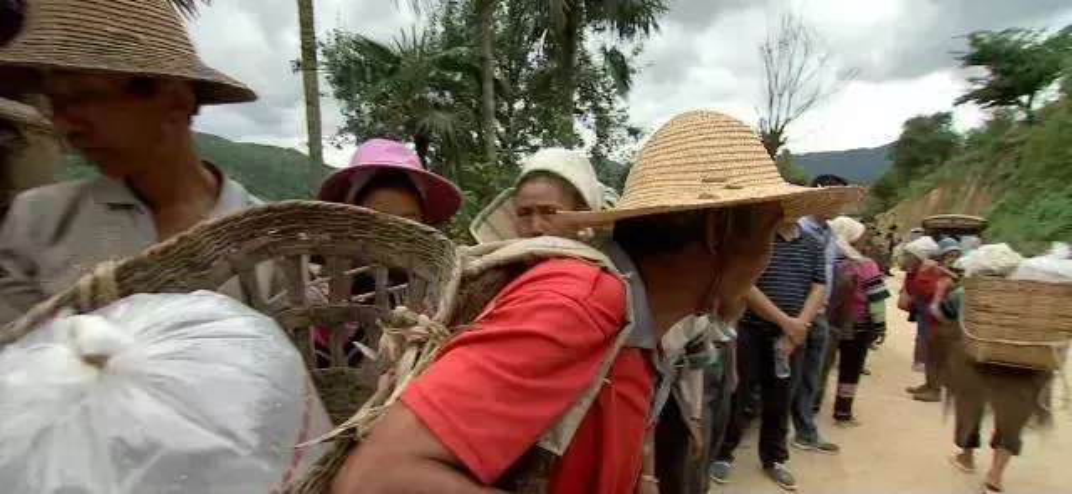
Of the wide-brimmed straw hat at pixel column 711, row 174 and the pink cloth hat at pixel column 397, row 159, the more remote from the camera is the pink cloth hat.
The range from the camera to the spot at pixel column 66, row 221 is 6 ft.
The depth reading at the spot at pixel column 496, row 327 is 5 ft.
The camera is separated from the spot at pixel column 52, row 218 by 6 ft.
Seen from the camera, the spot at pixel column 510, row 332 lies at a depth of 5 ft.
